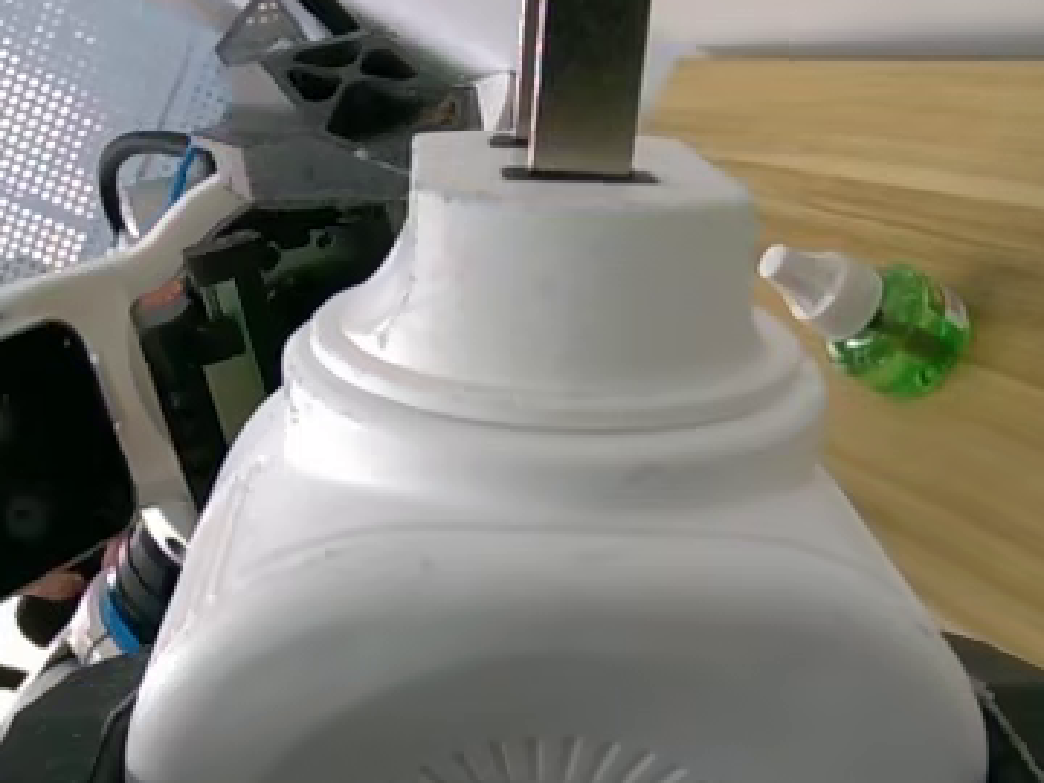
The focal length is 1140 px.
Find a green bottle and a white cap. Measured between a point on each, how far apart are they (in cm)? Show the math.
Green bottle: at (897, 332), depth ≈ 40.1 cm
White cap: at (833, 294), depth ≈ 39.5 cm
Difference in the image plane ≈ 2.8 cm
Depth difference = 40.1 − 39.5 = 0.6 cm
Distance = √(difference in the image plane² + depth difference²) = √(2.8² + 0.6²) = 2.9 cm
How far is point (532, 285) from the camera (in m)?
0.067
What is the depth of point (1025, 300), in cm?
38.6
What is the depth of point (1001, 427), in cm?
37.8
